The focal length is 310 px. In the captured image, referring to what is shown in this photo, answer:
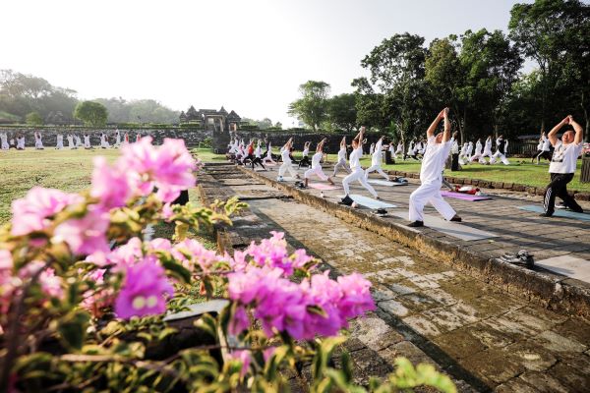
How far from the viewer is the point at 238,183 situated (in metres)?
12.6

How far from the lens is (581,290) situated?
303 cm

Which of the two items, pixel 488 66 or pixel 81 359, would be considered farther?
pixel 488 66

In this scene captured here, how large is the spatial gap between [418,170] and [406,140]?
16.7 m

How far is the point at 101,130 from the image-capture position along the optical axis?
4072cm

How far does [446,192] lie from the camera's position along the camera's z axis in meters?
9.96

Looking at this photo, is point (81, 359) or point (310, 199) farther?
point (310, 199)

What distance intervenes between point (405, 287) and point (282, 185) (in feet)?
26.8

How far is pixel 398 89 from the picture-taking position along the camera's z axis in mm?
29391

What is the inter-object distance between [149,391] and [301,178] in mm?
13167

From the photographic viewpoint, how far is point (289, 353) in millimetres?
907

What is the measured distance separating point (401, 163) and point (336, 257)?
693 inches

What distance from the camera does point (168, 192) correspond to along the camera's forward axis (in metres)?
0.96

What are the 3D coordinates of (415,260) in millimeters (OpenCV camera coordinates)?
(1779, 951, 4578)

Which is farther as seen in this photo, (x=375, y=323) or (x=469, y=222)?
(x=469, y=222)

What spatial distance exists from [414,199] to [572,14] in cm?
2977

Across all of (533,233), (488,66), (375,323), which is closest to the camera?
(375,323)

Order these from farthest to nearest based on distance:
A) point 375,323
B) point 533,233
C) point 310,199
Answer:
1. point 310,199
2. point 533,233
3. point 375,323

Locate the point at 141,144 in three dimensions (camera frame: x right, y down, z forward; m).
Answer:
(-0.39, -0.13, 0.79)

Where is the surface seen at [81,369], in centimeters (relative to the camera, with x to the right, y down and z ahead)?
(-56, 46, 82)

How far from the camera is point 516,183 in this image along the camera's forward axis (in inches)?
397

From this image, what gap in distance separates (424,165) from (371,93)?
1312 inches

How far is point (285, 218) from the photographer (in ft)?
23.7
